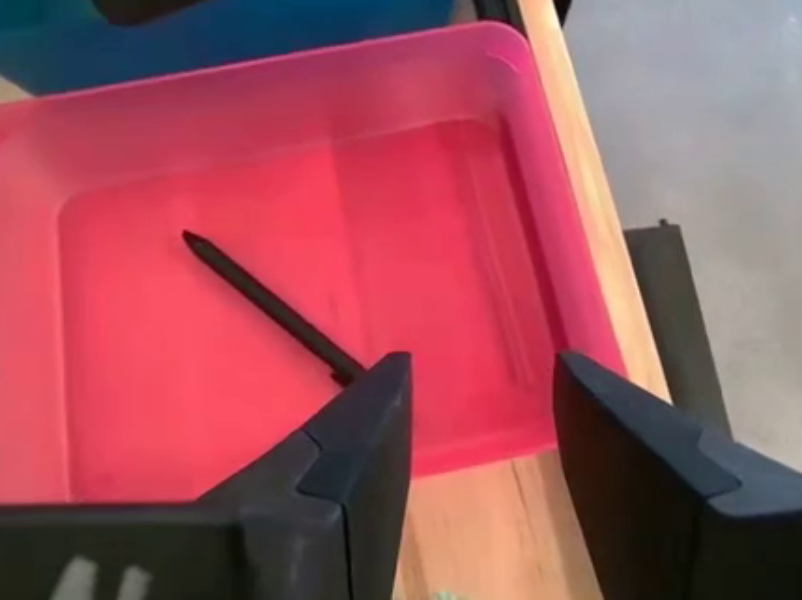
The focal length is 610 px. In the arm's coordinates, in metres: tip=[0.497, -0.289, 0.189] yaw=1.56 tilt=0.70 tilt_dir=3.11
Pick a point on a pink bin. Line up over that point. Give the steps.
Pink bin: pixel (354, 159)
Going straight down, the gripper lands at: (447, 442)
Offset right in the picture ≈ -0.051 m
Offset up in the picture ≈ 0.147 m
Picture right, in the arm's axes = (cos(yaw), sin(yaw)) = (cos(1.56), sin(1.56)) = (0.011, 1.000)
Picture up, in the arm's axes = (-sin(yaw), cos(yaw)) = (-1.000, 0.011)
Move = offset right × picture right + offset up × picture up = -0.051 × (0.011, 1.000) + 0.147 × (-1.000, 0.011) = (-0.148, -0.049) m
Target = tip + move = (0.497, -0.289) + (-0.148, -0.049) = (0.349, -0.338) m
Distance to move = √((-0.148)² + (-0.049)²) = 0.156 m
Lined up before the move (within 0.02 m)? 0.156 ≥ 0.02, so no
